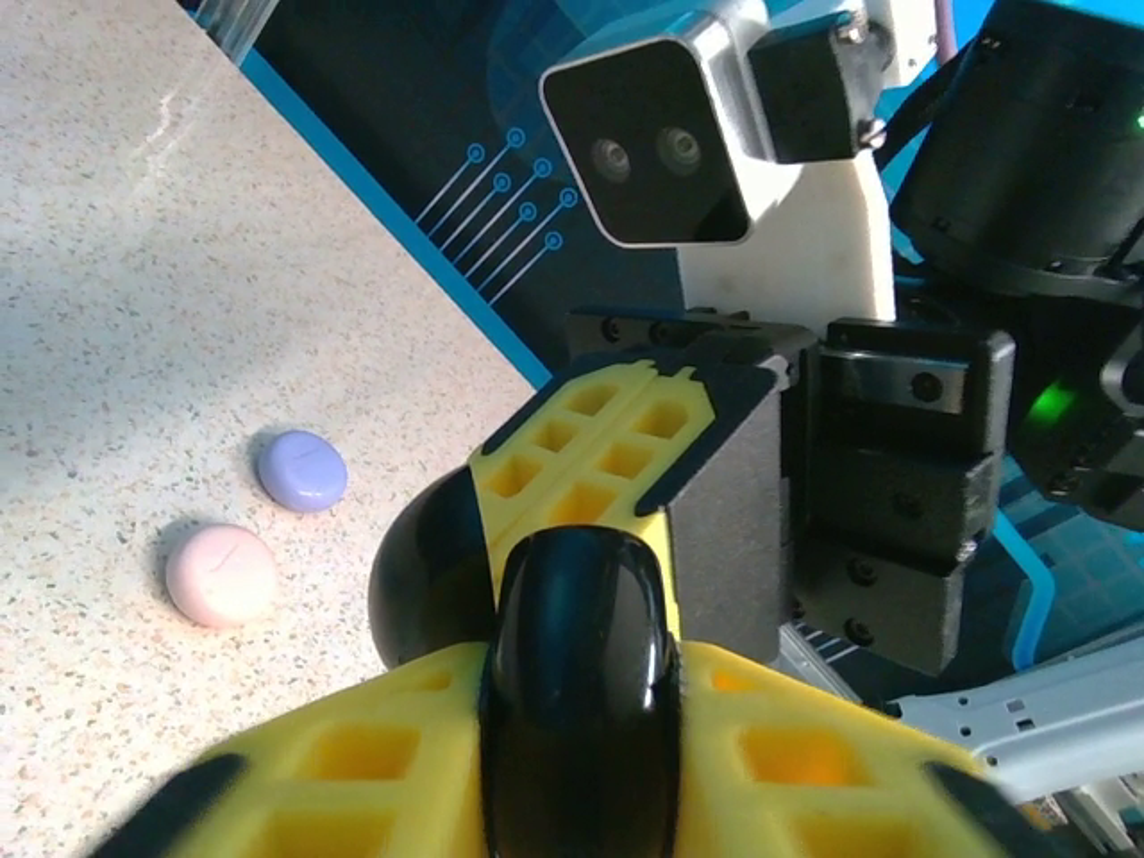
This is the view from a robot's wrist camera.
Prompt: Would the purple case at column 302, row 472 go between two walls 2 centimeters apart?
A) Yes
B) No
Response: B

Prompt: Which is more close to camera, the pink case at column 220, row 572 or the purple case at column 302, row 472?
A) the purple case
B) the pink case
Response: B

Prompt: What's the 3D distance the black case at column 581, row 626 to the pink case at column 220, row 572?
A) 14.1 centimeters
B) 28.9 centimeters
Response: B

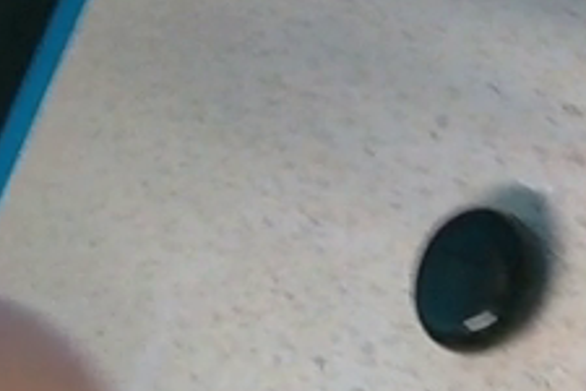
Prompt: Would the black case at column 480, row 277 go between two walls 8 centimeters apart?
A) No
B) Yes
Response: B

